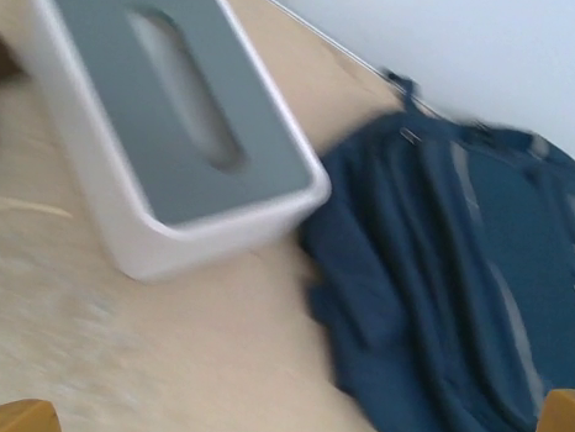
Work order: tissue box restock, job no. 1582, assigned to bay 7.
Find out if the white-and-grey square box at (177, 132) is farther than 60 centimeters from the camera
Format: JSON
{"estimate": false}
Estimate how far from the lens the surface at (312, 82) is. I need it in centimetres. A rough figure will do. Format: JSON
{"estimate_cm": 44}
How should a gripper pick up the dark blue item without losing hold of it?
Pinch a thick fold or a strap firmly and lift slowly, since it is soft and can sag or shift.
From this vantage point, how far off is the surface at (169, 353) in centimetres? A rough figure will do. Format: JSON
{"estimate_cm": 26}
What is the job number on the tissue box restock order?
1582
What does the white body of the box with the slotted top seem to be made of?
Smooth plastic
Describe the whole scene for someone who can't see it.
A white box with a grey top and a long rounded slot sits on a beige surface, next to a dark blue bag-like item with zippers. A pale wall or panel runs behind them, and orange-yellow tips show in the two bottom corners. The picture is somewhat blurry.
